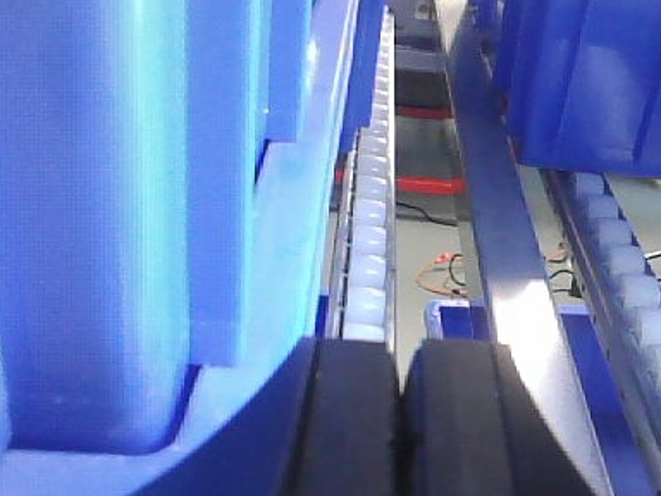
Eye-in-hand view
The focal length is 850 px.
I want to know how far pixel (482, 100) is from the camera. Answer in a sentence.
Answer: In camera coordinates, pixel (482, 100) has a depth of 78.2 cm.
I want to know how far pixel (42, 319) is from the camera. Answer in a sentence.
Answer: In camera coordinates, pixel (42, 319) has a depth of 16.2 cm.
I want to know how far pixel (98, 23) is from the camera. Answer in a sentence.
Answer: In camera coordinates, pixel (98, 23) has a depth of 13.5 cm.
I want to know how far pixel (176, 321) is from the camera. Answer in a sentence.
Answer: In camera coordinates, pixel (176, 321) has a depth of 17.8 cm.
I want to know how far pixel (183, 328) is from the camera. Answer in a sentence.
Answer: In camera coordinates, pixel (183, 328) has a depth of 18.3 cm.
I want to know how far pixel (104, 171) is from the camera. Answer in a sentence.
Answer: In camera coordinates, pixel (104, 171) has a depth of 14.7 cm.
